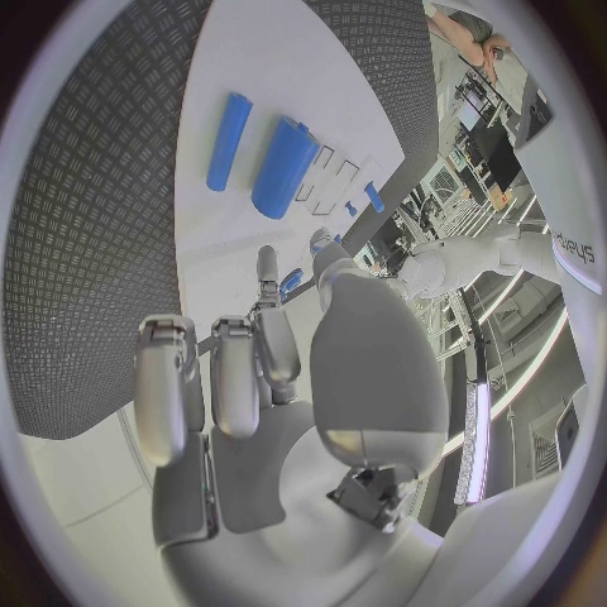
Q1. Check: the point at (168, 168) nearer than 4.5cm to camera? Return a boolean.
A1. false

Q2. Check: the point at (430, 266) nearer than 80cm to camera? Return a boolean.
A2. true

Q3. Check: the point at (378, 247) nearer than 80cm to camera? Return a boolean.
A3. false

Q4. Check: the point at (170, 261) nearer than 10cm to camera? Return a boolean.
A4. false

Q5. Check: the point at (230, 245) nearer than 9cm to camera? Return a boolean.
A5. false

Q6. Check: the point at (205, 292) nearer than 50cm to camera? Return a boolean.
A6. true

